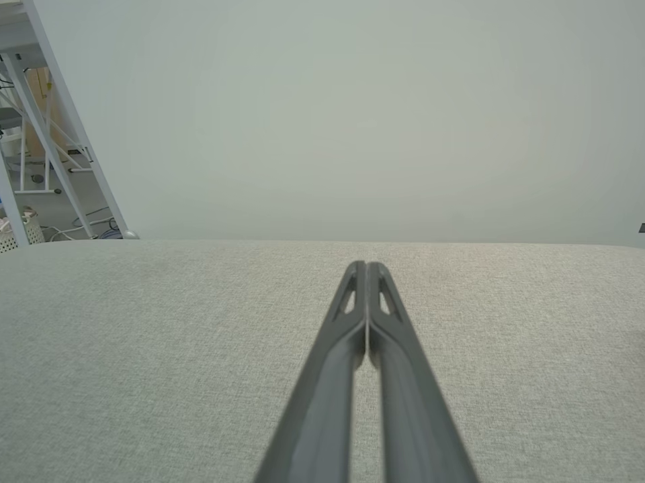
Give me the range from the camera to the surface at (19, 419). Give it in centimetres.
26.7 cm
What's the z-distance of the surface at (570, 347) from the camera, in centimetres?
25.3 cm
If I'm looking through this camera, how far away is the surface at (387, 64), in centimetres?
53.5 cm
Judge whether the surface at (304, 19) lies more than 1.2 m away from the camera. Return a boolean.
false
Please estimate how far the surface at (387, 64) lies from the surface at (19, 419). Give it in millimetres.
615 mm
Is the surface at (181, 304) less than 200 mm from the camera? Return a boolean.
false
